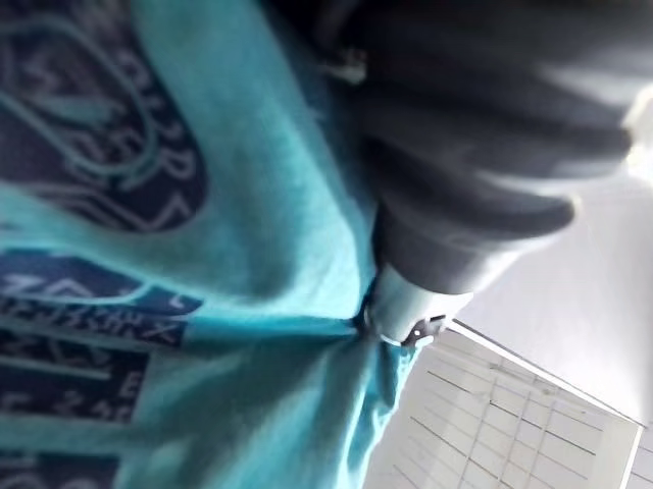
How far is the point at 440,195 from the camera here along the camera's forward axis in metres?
0.06

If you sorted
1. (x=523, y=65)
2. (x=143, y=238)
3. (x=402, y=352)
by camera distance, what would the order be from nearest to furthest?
(x=523, y=65) → (x=143, y=238) → (x=402, y=352)

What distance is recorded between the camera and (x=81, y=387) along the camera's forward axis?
6.6 cm

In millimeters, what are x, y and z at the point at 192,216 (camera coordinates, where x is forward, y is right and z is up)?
(65, -30, 8)

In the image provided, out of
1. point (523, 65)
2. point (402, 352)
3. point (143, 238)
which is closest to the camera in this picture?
point (523, 65)

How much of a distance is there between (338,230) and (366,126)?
0.078ft

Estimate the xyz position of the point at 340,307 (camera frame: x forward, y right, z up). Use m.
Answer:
(0.084, 0.002, -0.014)

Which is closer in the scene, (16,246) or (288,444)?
(16,246)

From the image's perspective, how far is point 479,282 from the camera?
7.9 cm

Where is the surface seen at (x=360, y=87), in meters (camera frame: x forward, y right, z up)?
(0.060, 0.005, 0.033)

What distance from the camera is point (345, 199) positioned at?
0.07 m

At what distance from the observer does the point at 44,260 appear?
60 millimetres

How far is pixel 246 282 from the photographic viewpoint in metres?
0.07

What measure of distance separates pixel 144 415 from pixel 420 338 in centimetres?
7.7

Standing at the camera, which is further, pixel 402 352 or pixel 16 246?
pixel 402 352

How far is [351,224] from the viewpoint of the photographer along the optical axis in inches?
2.94

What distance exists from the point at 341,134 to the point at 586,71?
4.1 cm

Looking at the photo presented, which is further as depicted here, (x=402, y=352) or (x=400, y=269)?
(x=402, y=352)

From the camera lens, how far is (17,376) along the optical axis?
6.0 centimetres

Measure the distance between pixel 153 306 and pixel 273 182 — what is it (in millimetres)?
41

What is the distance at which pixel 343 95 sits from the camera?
0.06 metres

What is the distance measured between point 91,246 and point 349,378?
72mm

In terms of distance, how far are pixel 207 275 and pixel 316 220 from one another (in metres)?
0.03
